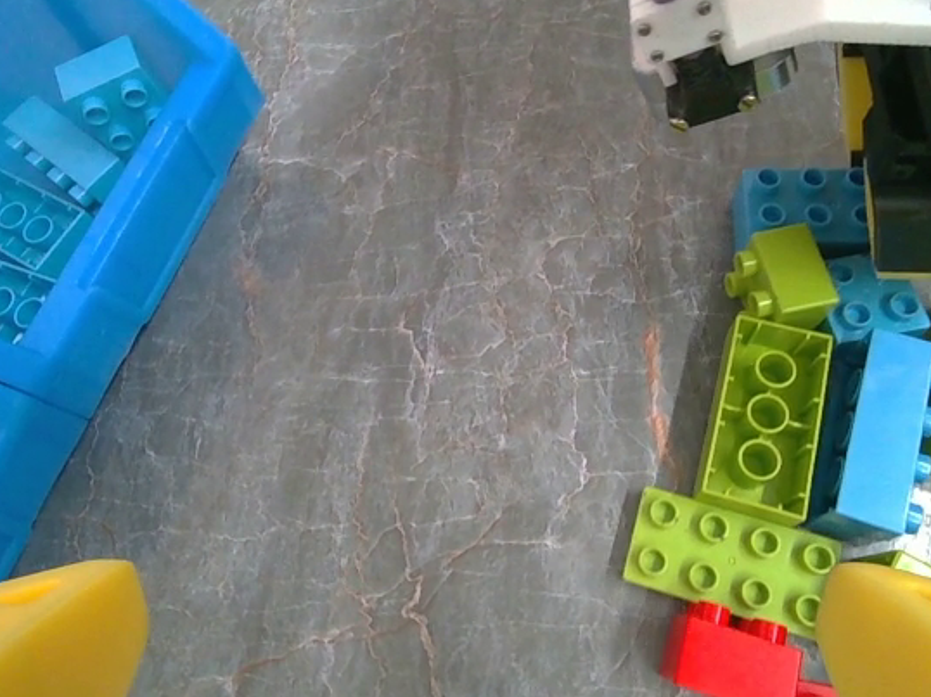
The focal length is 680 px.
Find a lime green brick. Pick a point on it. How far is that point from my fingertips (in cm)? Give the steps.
Where the fingertips would meet: at (479, 594), depth ~ 9.4 cm
Lime green brick: at (781, 281), depth ~ 22.6 cm
Ahead = object depth - fingertip depth = 22.6 - 9.4 = 13.2 cm
Right of the fingertips ~ 10.3 cm
Down from the fingertips ~ -5.5 cm
Distance = sqrt(ahead**2 + right**2 + down**2) = sqrt(13.2**2 + 10.3**2 + (-5.5)**2) = 17.6 cm
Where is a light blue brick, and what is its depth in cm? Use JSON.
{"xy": [26, 223], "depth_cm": 28.6}
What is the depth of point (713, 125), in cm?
29.2
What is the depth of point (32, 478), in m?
0.230
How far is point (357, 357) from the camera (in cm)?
27.1
